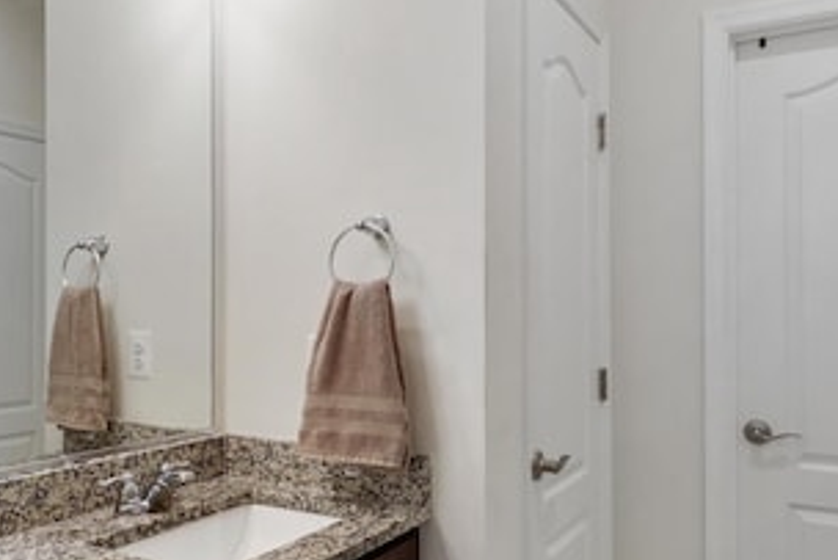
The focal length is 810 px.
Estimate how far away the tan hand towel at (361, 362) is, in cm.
162.6
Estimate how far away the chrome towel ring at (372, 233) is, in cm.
169.7
